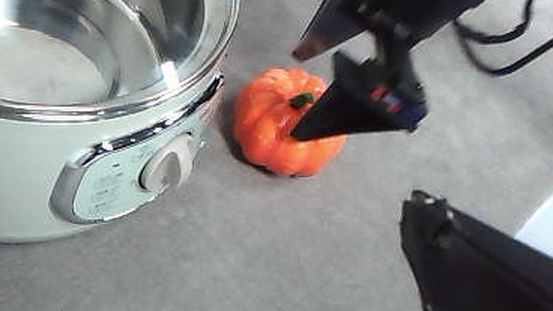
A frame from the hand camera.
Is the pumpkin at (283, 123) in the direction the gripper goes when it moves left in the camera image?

No

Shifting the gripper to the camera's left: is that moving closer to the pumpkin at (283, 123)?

No

